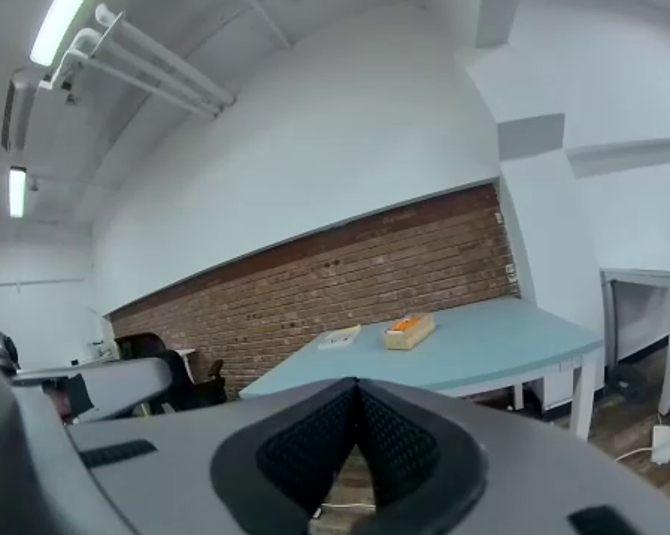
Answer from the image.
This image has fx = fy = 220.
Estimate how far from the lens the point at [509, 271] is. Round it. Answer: 1.09 meters
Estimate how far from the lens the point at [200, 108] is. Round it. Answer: 1.66 meters
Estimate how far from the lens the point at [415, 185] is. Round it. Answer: 1.16 meters
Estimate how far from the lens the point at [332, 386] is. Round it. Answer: 0.10 meters
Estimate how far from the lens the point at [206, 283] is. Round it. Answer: 1.97 meters
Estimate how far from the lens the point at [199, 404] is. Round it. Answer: 1.32 meters
